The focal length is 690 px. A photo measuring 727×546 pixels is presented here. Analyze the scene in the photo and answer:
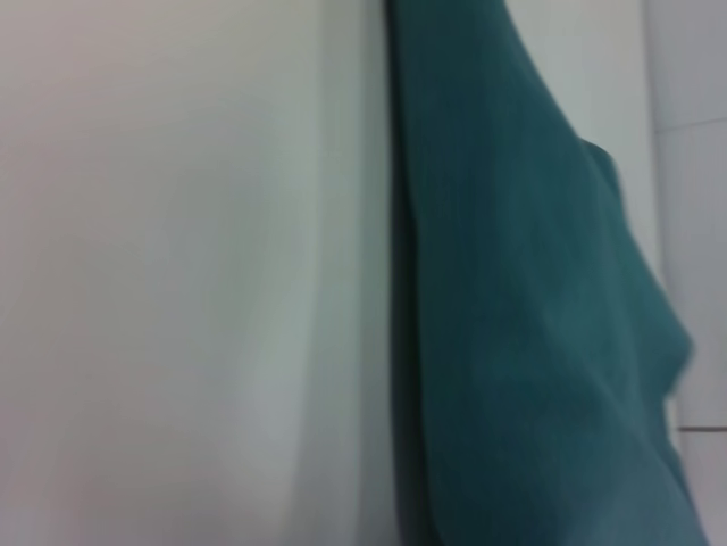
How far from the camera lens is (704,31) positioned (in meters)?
0.879

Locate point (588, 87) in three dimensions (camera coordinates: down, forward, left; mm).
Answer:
(-154, 562, -188)

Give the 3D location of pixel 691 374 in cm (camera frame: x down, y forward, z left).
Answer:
(10.7, 77.2, -37.0)

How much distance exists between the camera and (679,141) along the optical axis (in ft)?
2.818

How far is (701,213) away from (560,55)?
17.35 inches

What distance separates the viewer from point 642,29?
931 millimetres

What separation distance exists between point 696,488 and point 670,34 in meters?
0.565

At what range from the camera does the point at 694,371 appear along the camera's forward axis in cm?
77.2

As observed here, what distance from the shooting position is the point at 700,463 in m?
0.741

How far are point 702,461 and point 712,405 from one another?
0.199 feet

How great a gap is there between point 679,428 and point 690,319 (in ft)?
0.404

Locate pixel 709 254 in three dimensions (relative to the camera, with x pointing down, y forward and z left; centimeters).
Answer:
(-2.7, 80.0, -40.4)

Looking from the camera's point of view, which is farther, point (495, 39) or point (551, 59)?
point (551, 59)

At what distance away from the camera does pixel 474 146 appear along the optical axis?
266 mm

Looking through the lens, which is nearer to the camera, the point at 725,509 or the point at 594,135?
the point at 594,135

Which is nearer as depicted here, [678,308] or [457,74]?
[457,74]

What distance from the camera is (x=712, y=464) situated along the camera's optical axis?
28.91 inches

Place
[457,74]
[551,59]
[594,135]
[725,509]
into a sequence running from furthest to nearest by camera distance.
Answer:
[725,509]
[594,135]
[551,59]
[457,74]

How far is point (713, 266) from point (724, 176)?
111 mm

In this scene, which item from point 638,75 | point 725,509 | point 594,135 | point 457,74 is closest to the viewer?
point 457,74

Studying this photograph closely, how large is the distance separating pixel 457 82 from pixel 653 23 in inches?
30.74

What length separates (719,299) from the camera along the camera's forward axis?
2.560 ft

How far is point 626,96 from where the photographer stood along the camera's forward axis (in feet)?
2.457
